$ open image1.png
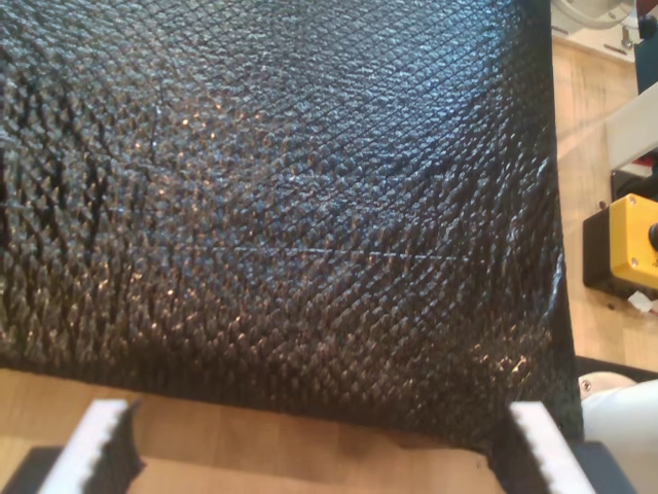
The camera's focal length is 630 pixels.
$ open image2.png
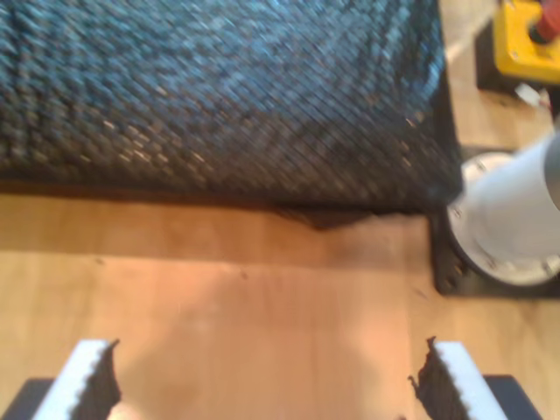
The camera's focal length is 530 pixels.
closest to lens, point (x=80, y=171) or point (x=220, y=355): point (x=80, y=171)
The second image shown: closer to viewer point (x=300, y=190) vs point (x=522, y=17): point (x=300, y=190)
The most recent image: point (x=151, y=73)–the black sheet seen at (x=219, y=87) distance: 1.8 inches
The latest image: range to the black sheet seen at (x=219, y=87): 14.9 inches
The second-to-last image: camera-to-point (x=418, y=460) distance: 18.3 inches
